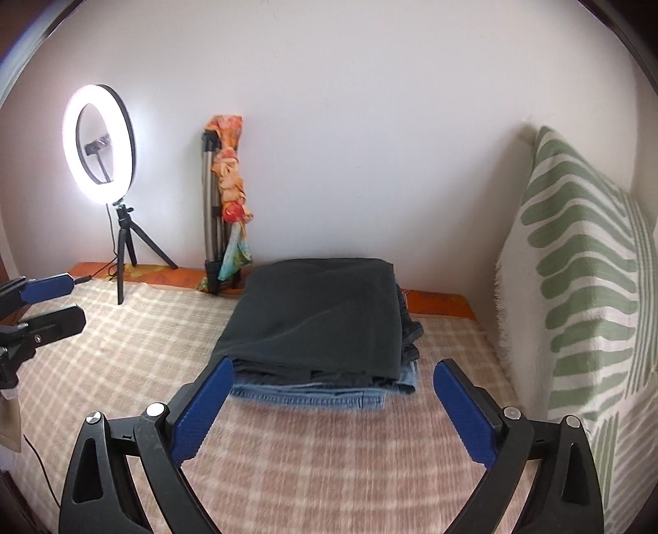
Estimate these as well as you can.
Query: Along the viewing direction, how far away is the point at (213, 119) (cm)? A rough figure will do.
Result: About 31 cm from the camera.
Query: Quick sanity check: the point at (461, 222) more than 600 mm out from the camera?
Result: nope
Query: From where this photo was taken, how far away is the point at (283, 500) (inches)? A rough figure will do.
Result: Roughly 7 in.
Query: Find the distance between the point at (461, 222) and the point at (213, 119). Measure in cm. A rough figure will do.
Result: I get 46 cm.
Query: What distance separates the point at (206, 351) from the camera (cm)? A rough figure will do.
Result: 34 cm, roughly.
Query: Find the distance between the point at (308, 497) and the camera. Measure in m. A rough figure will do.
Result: Estimated at 0.19 m.
